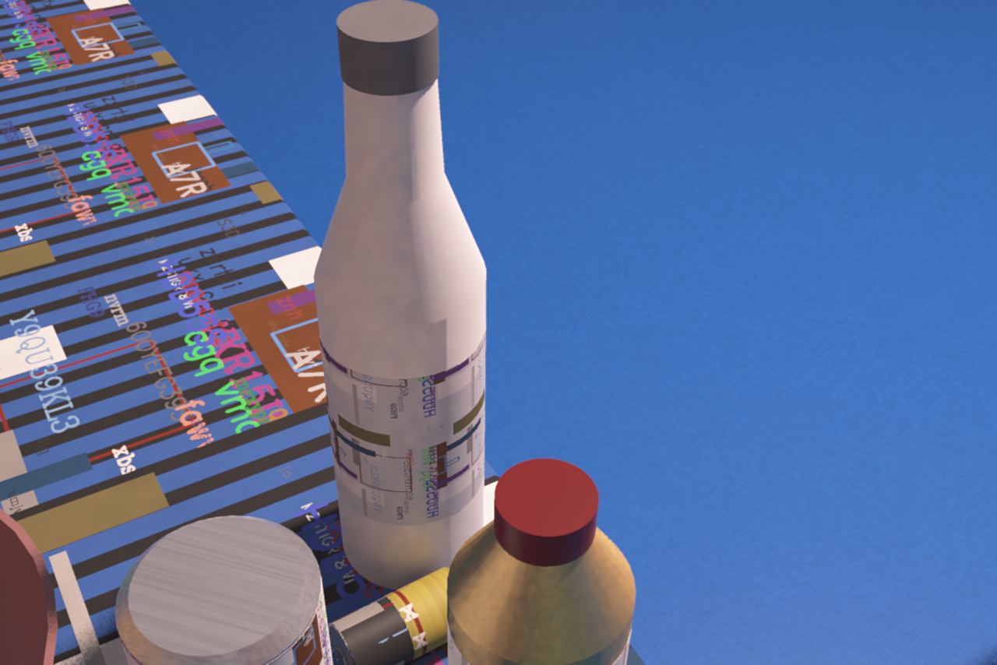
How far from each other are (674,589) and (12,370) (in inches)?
38.93

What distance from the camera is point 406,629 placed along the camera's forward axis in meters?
0.417

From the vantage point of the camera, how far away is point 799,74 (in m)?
2.469

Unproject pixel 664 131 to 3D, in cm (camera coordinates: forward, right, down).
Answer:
(226.3, 33.2, -40.2)

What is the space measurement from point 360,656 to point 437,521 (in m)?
0.058

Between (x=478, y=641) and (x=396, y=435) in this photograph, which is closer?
(x=478, y=641)

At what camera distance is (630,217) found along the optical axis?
2.021 m

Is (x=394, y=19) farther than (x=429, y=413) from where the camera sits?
No

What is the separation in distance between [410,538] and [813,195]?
5.876ft

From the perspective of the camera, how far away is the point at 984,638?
4.383ft

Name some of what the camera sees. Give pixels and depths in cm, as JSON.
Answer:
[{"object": "battery", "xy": [395, 624], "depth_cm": 41.6}]

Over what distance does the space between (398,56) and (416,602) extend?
0.205 metres

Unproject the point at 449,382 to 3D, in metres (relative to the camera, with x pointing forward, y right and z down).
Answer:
(0.394, -0.017, 0.018)

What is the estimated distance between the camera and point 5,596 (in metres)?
0.414

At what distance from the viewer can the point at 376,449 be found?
40.9cm

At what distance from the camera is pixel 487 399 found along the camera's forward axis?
1.645 m

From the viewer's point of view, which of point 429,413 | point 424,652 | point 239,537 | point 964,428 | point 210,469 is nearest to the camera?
point 239,537

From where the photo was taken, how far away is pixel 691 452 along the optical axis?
1.566 meters
